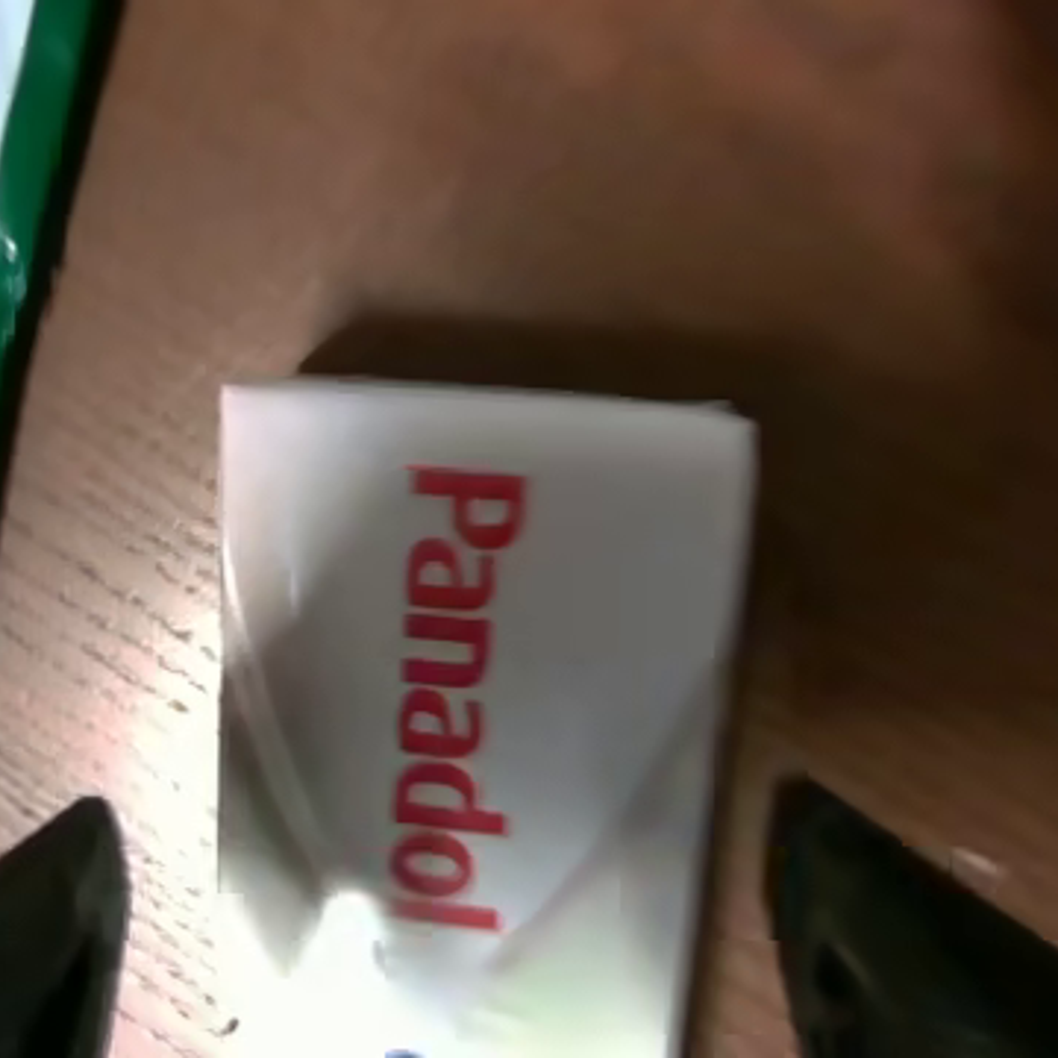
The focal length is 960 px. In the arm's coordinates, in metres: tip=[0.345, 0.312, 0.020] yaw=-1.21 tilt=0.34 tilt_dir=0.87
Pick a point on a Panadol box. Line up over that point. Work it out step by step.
Panadol box: pixel (492, 733)
Going straight down, the gripper lands at: (421, 875)
Gap right in the image ≈ 0.007 m
Gap up in the image ≈ 0.016 m
Image right, in the arm's axes = (cos(yaw), sin(yaw)) = (cos(-1.21), sin(-1.21)) = (0.353, -0.936)
Image up, in the arm's axes = (-sin(yaw), cos(yaw)) = (0.936, 0.353)
Move = gap right · image right + gap up · image up = 0.007 · (0.353, -0.936) + 0.016 · (0.936, 0.353) = (0.017, -0.001) m
Goal = tip + move = (0.345, 0.312) + (0.017, -0.001) = (0.362, 0.311) m
Distance to move = √(0.017² + (-0.001)²) = 0.017 m
Lined up to begin with (within 0.02 m)? 0.017 < 0.02, so yes
